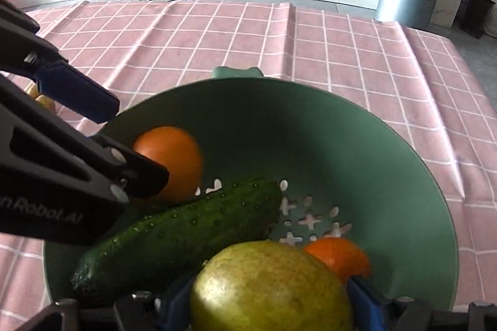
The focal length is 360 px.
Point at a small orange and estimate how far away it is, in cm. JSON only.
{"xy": [339, 254], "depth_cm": 19.2}
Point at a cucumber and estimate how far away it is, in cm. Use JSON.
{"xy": [181, 233], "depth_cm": 17.1}
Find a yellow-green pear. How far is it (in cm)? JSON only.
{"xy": [271, 303], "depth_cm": 10.4}
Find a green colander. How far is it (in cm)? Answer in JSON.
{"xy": [325, 97], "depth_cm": 21.4}
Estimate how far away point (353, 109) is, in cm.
20.9
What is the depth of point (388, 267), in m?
0.203
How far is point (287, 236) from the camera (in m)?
0.244
